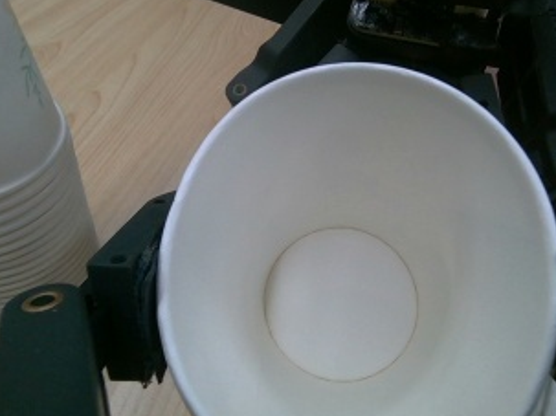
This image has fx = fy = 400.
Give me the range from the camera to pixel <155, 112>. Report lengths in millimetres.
330 millimetres

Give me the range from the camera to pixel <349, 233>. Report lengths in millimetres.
113 millimetres

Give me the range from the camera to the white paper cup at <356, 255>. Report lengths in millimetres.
112 millimetres

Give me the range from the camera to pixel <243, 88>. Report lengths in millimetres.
137 millimetres

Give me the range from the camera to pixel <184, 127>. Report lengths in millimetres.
325 millimetres

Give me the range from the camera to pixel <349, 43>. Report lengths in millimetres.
141 millimetres

